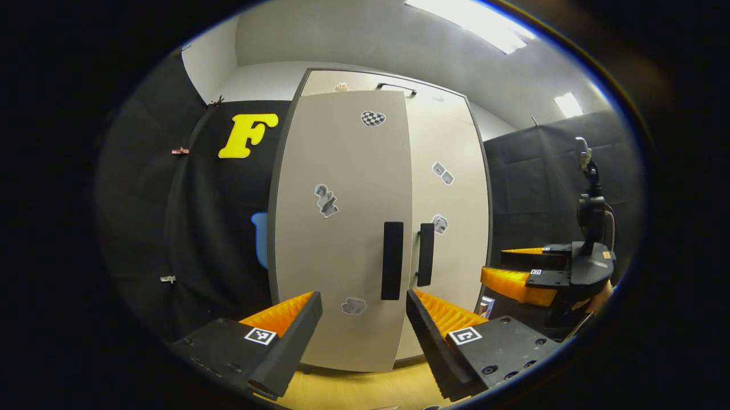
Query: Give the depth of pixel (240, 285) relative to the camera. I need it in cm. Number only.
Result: 71.8
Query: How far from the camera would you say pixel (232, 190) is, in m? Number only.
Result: 0.767
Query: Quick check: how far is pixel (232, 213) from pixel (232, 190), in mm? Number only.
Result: 138
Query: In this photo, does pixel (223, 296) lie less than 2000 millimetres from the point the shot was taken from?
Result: yes
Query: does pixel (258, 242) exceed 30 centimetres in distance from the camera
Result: yes
